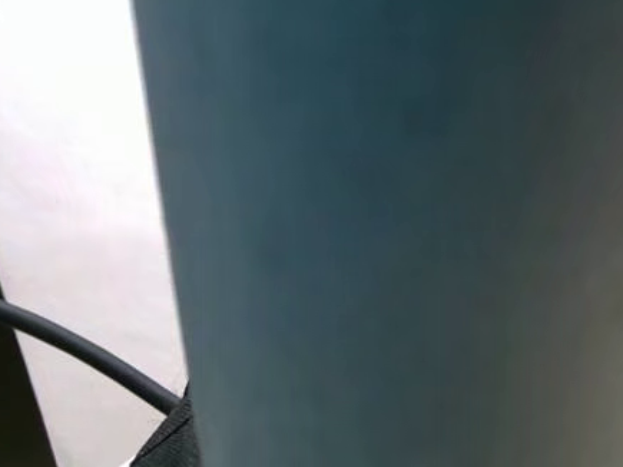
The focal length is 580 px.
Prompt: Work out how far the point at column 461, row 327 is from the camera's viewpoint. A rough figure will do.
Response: The point at column 461, row 327 has a depth from the camera of 5 cm.

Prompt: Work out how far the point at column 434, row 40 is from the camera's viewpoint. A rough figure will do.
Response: The point at column 434, row 40 has a depth from the camera of 4 cm.

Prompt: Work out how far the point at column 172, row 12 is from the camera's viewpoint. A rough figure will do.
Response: The point at column 172, row 12 has a depth from the camera of 5 cm.

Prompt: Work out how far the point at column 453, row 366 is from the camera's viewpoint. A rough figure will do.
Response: The point at column 453, row 366 has a depth from the camera of 5 cm.

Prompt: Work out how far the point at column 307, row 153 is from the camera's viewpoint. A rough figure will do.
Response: The point at column 307, row 153 has a depth from the camera of 4 cm.

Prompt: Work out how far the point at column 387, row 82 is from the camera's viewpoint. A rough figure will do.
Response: The point at column 387, row 82 has a depth from the camera of 4 cm.

